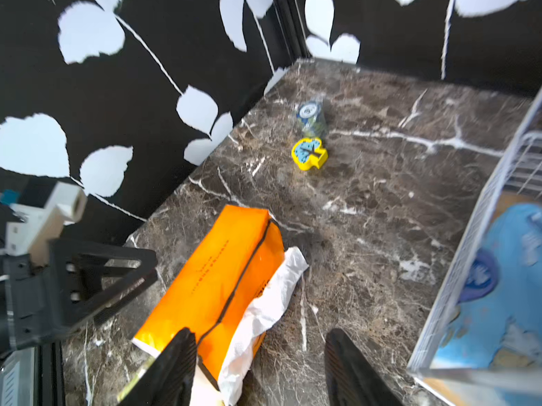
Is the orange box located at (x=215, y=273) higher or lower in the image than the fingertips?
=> In the image, the orange box located at (x=215, y=273) appears higher than the fingertips.
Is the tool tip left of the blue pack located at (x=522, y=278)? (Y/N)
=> Y
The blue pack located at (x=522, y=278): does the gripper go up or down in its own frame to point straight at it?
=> To aim directly at the blue pack located at (x=522, y=278), the end effector must shift, in its own frame, down.
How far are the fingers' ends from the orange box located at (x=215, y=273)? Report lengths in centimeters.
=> About 12.8cm from the orange box located at (x=215, y=273).
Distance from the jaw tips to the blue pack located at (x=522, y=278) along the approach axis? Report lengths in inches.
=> Roughly 2.6in.
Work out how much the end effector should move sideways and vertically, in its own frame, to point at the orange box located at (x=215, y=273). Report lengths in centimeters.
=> Move the gripper 4.0cm to the left and 6.4cm down.
